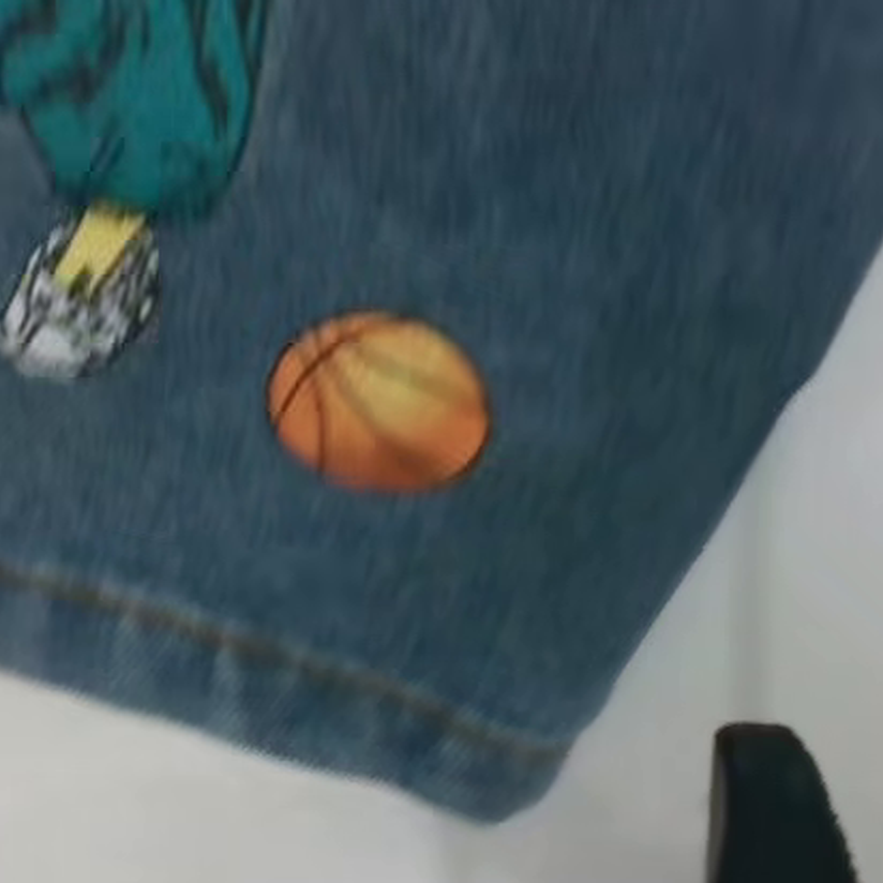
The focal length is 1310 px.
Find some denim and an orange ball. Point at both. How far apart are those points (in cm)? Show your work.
Denim: pixel (637, 198), depth ≈ 16.3 cm
Orange ball: pixel (376, 397), depth ≈ 17.2 cm
Gap across the image ≈ 4.1 cm
Depth gap = 17.2 - 16.3 = 0.9 cm
Total distance = √(gap across the image² + depth gap²) = √(4.1² + 0.9²) = 4.2 cm
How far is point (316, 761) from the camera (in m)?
0.197
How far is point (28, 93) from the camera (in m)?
0.152
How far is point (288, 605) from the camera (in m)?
0.186
